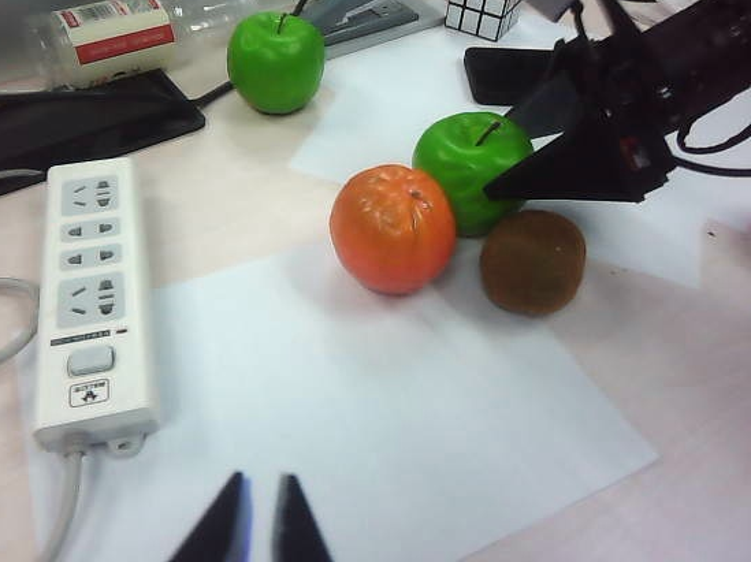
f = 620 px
**Question:** How far should the jaws open to grab the kiwi?
**Answer:** 6.0 centimetres

**Question:** What's nearer the camera in this picture, the kiwi or the stapler?
**Answer:** the kiwi

